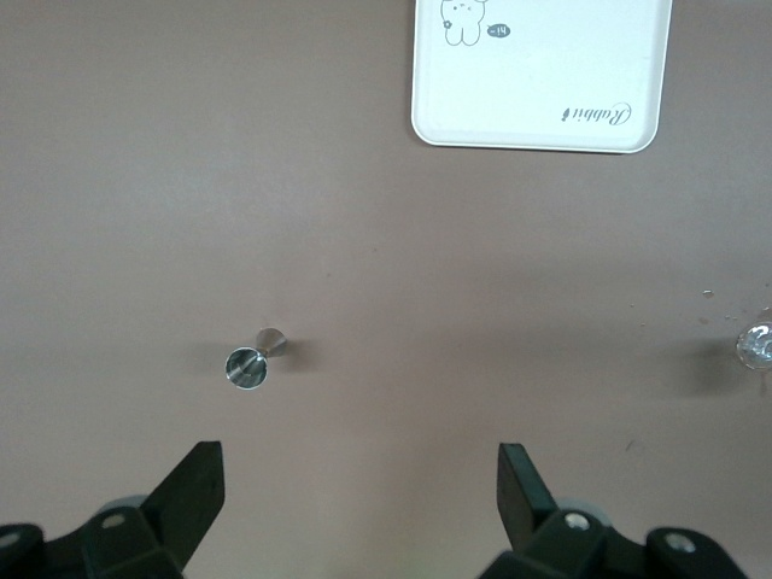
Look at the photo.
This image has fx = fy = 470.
depth reading for the metal jigger @ (245, 367) ... 526 mm
end effector lateral offset to the metal jigger @ (245, 367) ... left: 153 mm
